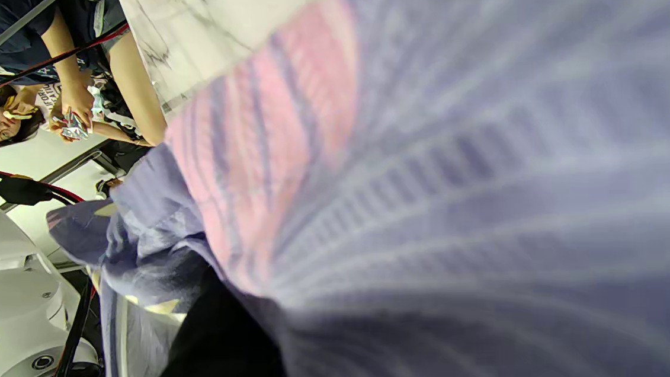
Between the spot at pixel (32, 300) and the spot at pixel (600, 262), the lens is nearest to the spot at pixel (600, 262).
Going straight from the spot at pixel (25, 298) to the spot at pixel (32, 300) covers 0.6 cm.
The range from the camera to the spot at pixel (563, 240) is 4.9 cm.
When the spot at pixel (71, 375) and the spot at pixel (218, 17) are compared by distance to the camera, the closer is the spot at pixel (218, 17).
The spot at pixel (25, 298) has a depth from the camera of 24.1 cm.
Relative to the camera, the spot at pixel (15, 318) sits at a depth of 22.7 cm.
